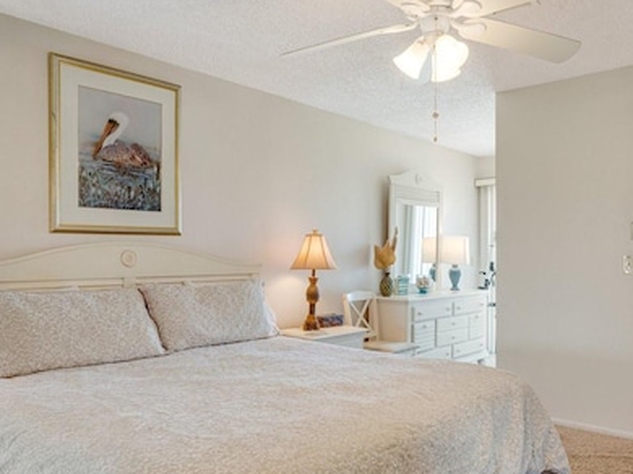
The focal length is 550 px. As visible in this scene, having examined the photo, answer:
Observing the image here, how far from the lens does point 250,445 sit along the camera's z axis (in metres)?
1.45

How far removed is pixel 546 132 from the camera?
3.90 meters

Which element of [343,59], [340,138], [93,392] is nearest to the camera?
[93,392]

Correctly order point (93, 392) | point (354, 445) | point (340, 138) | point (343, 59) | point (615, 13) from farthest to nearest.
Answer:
point (340, 138) > point (343, 59) > point (615, 13) > point (93, 392) > point (354, 445)

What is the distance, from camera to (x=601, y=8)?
271cm

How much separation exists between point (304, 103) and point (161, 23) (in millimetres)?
1592

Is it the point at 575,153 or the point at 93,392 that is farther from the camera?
the point at 575,153

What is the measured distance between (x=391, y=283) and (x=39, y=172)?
3008 millimetres

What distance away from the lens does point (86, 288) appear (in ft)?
10.2

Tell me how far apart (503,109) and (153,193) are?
2570mm

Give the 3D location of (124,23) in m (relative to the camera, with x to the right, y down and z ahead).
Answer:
(-0.99, -1.10, 3.03)

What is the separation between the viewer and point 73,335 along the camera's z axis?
2610 mm

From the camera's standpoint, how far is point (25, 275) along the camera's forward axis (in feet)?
9.49

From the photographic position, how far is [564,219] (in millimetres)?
3789

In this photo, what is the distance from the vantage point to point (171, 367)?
8.33 feet

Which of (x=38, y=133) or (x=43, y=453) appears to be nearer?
(x=43, y=453)

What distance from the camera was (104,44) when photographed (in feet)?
11.0

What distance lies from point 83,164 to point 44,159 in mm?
199

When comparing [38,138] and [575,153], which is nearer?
[38,138]

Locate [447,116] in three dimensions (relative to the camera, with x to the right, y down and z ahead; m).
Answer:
(1.12, -1.02, 4.71)

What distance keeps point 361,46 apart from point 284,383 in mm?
2016

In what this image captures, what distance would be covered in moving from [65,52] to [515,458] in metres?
3.05

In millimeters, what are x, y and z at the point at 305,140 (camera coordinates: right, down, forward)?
(-73, -760, 4478)
